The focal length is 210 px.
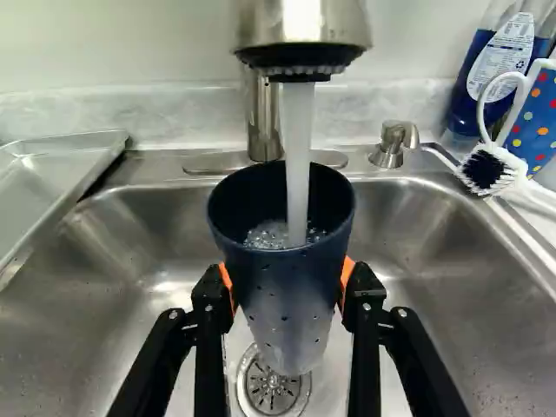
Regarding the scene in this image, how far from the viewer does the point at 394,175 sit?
30.9 centimetres

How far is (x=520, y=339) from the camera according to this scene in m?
0.205

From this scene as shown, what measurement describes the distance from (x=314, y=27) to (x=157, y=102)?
0.376 meters

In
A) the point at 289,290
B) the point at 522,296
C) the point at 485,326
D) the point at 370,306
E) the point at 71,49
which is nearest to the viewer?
the point at 289,290

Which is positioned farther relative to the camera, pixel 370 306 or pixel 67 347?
pixel 67 347

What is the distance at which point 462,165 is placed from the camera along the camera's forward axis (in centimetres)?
28.3

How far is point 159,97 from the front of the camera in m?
0.331

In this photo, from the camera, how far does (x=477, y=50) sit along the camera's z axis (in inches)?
11.07

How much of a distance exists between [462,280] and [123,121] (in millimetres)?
573

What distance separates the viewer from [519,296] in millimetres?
211

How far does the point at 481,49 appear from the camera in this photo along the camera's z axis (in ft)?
0.907

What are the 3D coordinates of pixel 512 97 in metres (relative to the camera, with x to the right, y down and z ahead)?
(0.324, -0.171, 0.283)

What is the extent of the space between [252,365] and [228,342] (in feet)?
0.160

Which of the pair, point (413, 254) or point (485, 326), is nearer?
point (485, 326)

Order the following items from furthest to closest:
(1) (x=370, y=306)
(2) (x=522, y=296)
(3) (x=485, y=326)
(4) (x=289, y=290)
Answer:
(3) (x=485, y=326) → (2) (x=522, y=296) → (1) (x=370, y=306) → (4) (x=289, y=290)

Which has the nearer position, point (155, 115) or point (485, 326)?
point (485, 326)

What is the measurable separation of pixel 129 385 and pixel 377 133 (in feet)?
1.449

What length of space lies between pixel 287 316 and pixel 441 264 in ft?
1.013

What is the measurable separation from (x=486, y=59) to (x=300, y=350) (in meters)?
0.431

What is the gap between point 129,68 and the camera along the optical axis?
318mm

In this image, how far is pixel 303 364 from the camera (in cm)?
14.2

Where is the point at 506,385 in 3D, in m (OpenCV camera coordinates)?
(0.239, 0.181, 0.211)

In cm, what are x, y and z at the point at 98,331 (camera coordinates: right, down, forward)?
(-26.6, 16.2, 29.0)
